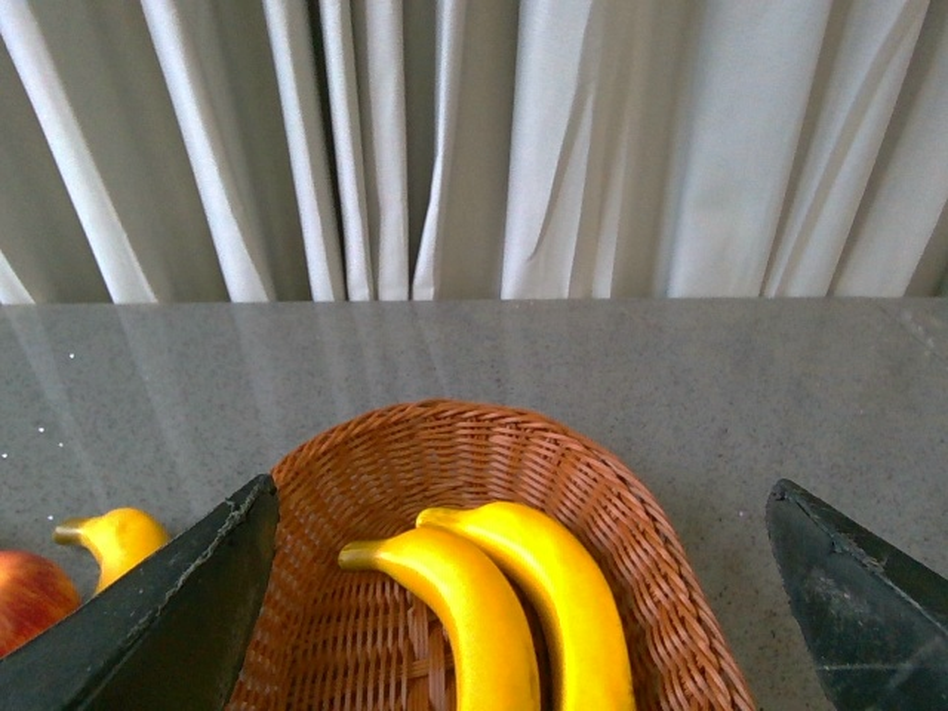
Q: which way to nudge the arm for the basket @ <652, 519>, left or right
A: Right
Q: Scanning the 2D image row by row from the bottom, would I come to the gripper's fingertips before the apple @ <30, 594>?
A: No
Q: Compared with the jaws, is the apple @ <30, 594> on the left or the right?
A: Left
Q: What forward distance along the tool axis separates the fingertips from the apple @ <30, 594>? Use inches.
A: Roughly 4.5 inches
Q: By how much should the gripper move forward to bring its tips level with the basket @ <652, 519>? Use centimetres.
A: Roughly 15.4 centimetres
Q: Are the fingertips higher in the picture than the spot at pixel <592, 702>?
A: Yes
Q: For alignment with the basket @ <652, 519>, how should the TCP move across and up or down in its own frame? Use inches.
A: Right by 3.4 inches, down by 6.3 inches
